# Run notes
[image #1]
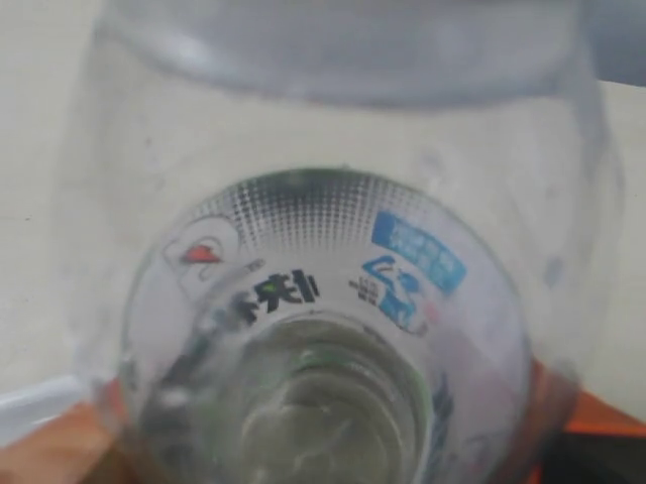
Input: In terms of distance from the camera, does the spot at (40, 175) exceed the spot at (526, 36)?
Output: No
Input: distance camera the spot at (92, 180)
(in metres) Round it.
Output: 0.27 m
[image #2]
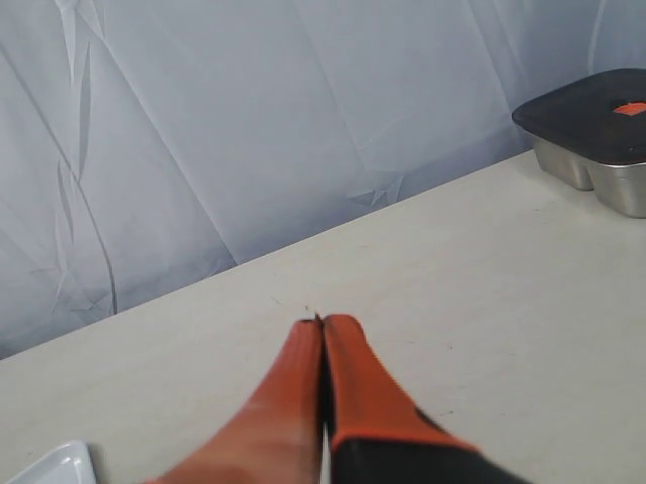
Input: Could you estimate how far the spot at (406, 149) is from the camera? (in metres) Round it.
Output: 0.71 m
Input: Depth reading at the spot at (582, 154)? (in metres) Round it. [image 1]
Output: 0.30 m
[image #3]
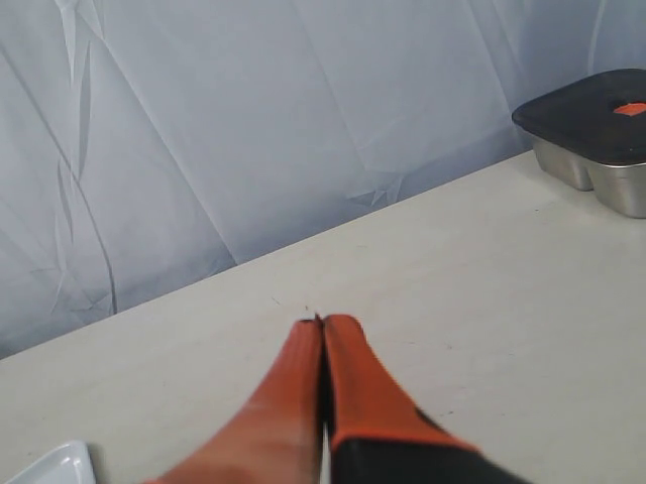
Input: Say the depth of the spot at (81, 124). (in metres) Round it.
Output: 0.64 m
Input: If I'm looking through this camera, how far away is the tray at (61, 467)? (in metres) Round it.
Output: 0.47 m
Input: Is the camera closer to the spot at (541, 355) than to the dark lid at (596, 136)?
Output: Yes
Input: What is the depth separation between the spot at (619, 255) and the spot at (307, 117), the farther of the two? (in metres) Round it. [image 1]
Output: 0.05 m
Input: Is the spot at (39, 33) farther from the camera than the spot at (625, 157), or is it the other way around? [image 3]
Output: The spot at (39, 33)
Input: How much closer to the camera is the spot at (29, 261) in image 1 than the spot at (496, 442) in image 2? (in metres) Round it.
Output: 0.09 m
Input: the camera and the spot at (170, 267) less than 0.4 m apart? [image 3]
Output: No
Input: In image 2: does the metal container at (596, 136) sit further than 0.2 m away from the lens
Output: Yes
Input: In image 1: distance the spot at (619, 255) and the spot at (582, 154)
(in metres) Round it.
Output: 0.08 m
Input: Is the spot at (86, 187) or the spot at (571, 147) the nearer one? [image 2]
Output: The spot at (571, 147)
